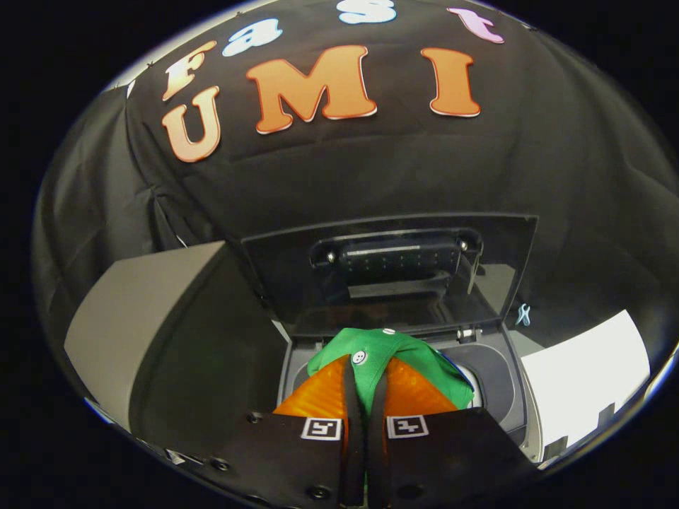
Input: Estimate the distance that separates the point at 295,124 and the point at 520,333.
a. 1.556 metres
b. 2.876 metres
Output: a
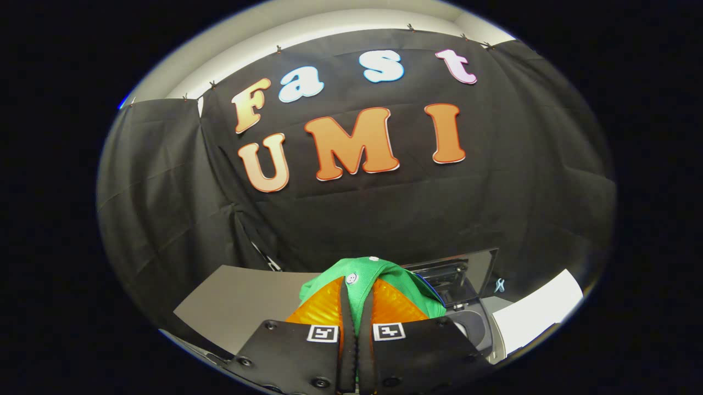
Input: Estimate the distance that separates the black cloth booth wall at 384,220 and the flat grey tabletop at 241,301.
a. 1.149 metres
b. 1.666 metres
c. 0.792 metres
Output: c
